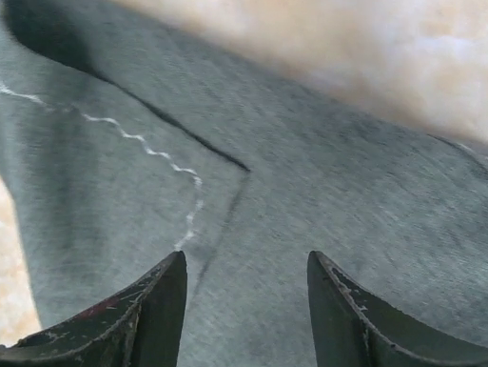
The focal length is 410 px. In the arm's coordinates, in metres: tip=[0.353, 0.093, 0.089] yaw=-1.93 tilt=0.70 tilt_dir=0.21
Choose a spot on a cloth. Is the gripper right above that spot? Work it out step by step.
Cloth: at (161, 150)
Spot straight below the gripper: (306, 205)
Gap right in the image ~ -0.087 m
Gap up in the image ~ 0.022 m
Image right, in the arm's axes = (cos(yaw), sin(yaw)) = (cos(-1.93), sin(-1.93)) = (-0.352, -0.936)
Image up, in the arm's axes = (-sin(yaw), cos(yaw)) = (0.936, -0.352)
Move = gap right * image right + gap up * image up = -0.087 * (-0.352, -0.936) + 0.022 * (0.936, -0.352) = (0.051, 0.074) m
Target = tip + move = (0.353, 0.093) + (0.051, 0.074) = (0.404, 0.167) m
Length of the move = sqrt(0.051**2 + 0.074**2) = 0.090 m
Lined up (within 0.02 m)? 0.090 >= 0.02, so no
